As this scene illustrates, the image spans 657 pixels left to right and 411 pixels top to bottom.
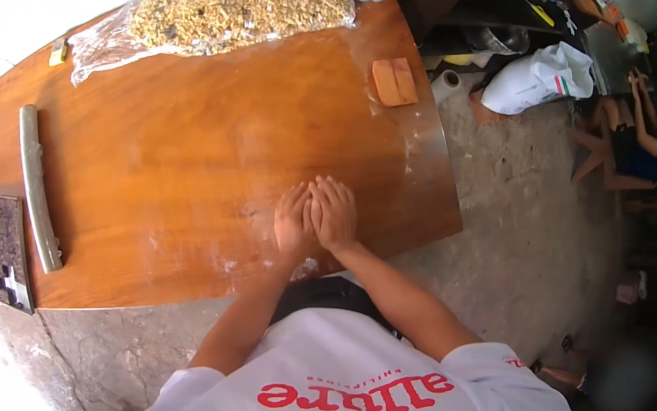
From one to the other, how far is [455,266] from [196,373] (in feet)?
5.34

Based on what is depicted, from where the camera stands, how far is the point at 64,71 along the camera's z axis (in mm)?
538

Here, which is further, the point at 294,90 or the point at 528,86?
the point at 528,86

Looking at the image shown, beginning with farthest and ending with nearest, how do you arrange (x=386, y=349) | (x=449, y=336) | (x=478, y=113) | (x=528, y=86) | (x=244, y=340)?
(x=478, y=113), (x=528, y=86), (x=244, y=340), (x=449, y=336), (x=386, y=349)

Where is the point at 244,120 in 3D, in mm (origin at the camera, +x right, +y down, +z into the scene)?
(-205, -208, 675)

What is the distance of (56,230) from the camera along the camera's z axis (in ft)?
1.90

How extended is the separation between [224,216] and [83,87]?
58.5 centimetres

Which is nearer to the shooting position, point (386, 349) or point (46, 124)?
point (386, 349)

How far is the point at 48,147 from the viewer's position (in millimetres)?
566

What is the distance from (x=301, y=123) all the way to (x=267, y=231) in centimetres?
27.5

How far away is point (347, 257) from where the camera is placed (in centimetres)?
56.8

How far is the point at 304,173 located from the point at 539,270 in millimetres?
2073

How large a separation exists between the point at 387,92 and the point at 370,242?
38.8cm

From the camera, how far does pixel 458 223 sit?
2.553ft

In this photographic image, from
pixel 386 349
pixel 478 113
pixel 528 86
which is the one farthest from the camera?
pixel 478 113

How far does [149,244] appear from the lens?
633 millimetres

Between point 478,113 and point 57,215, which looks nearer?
point 57,215

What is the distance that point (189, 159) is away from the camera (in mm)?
651

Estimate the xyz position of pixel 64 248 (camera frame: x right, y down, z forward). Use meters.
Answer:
(-0.746, 0.154, 0.575)

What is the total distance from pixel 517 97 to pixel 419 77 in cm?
102.5

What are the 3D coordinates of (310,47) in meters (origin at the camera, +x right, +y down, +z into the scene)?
(-0.040, -0.414, 0.684)

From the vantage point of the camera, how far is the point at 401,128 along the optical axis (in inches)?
28.93

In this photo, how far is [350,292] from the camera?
22.83 inches
